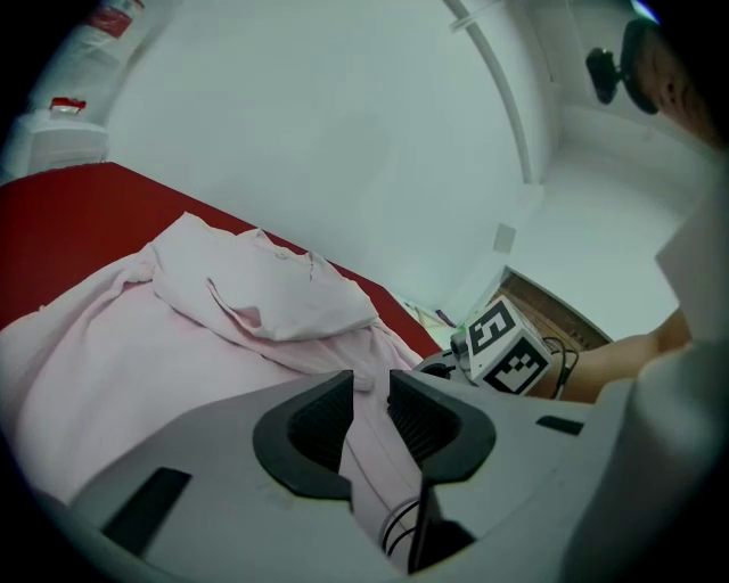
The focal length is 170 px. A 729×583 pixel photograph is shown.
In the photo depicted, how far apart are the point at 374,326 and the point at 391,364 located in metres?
0.118

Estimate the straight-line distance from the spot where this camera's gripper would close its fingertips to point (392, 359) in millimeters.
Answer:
203

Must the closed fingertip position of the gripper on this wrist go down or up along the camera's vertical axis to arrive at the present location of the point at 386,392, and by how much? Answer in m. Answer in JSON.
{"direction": "down", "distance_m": 0.093}

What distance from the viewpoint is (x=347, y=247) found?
2.207ft

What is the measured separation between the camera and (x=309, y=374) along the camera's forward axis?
0.167 m

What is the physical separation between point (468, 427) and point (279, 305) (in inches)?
9.60

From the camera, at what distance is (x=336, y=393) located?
86 millimetres

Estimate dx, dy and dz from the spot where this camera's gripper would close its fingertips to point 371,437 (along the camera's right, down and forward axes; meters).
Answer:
(-0.004, 0.103, 0.036)

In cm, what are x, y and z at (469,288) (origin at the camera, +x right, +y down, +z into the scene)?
(80.8, 0.4, 124.6)

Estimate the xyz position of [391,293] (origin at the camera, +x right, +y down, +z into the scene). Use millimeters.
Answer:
(118, 25, 851)

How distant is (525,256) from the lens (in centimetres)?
103.3

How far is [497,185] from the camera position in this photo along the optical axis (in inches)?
33.81

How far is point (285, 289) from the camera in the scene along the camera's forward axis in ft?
0.919

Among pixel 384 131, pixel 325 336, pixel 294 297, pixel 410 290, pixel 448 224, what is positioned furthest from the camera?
pixel 410 290

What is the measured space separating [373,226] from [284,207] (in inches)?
13.37

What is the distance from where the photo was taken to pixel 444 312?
1.295 m

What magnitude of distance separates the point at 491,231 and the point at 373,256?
1.004 meters

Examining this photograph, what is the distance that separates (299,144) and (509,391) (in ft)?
2.235

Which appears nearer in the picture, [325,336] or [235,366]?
[235,366]

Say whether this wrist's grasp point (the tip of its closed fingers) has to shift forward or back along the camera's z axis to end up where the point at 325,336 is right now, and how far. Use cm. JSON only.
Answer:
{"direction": "forward", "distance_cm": 11.5}

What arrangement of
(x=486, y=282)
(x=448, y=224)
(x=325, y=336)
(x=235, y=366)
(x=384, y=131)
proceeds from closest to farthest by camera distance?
(x=235, y=366) < (x=325, y=336) < (x=384, y=131) < (x=448, y=224) < (x=486, y=282)

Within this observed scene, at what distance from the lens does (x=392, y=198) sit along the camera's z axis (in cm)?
63.9

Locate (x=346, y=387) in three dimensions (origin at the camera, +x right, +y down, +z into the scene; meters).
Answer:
(-0.013, 0.061, 0.096)

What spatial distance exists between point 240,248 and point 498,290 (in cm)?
167.7

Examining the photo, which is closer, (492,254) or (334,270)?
(334,270)

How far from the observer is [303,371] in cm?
16.3

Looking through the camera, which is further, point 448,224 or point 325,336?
point 448,224
